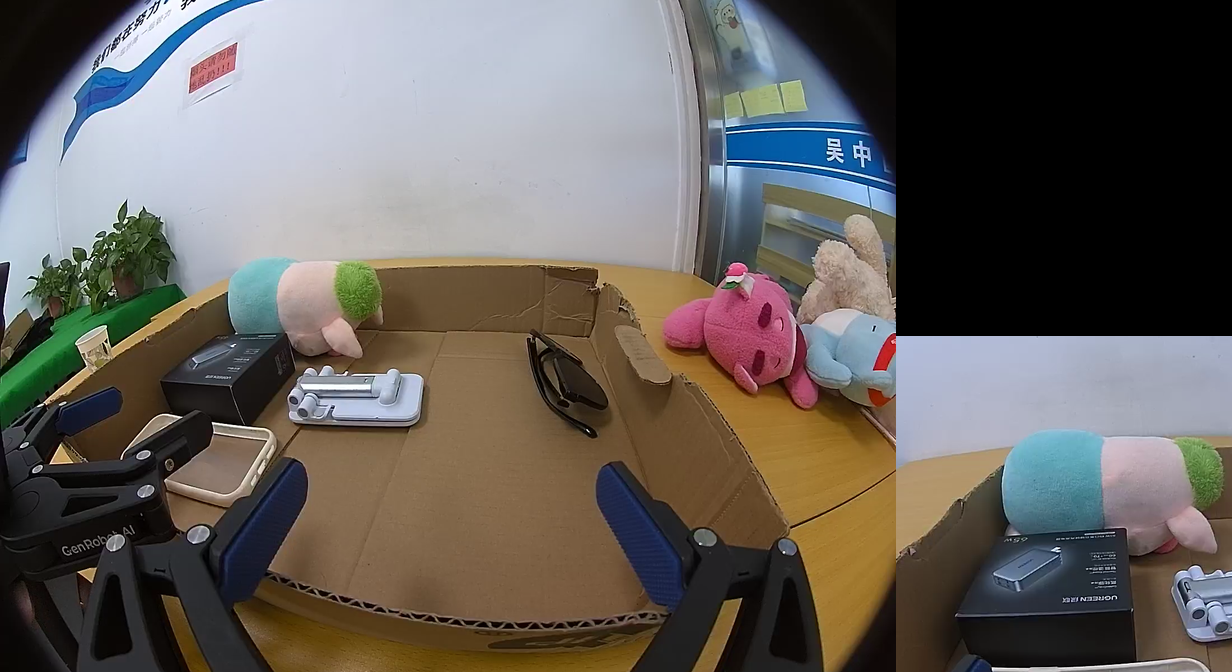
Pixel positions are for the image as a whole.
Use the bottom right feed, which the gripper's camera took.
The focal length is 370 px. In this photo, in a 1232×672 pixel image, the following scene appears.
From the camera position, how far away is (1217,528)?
34.5 cm

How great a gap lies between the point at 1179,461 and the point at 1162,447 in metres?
0.018

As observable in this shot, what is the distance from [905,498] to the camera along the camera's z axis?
2.022ft

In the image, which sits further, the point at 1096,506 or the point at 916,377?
the point at 916,377

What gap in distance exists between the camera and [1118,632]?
0.183 meters

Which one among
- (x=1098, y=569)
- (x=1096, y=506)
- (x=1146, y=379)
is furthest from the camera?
(x=1146, y=379)

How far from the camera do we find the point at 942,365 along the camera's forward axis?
2.764 ft

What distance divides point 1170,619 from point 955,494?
44.5cm

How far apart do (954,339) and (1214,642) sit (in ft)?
2.844

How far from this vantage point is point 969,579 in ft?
0.867

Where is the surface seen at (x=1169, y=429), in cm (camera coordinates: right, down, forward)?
(23.8, -17.7, 81.9)

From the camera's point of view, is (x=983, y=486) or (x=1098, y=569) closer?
(x=1098, y=569)

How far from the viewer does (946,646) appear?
22.1 centimetres

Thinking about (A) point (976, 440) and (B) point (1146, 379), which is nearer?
(B) point (1146, 379)

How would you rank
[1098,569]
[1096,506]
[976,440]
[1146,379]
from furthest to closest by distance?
[976,440]
[1146,379]
[1096,506]
[1098,569]

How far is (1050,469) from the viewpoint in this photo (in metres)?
0.284

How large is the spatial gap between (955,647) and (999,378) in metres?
0.725

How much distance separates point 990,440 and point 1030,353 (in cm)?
23.2

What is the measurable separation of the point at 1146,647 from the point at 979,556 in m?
0.146

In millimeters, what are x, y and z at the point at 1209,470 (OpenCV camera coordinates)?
(112, -27, 271)

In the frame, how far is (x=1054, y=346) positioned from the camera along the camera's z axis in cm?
79.1

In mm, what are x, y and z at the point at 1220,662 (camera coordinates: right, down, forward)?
(88, 92, 185)

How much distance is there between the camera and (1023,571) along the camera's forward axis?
0.735 ft
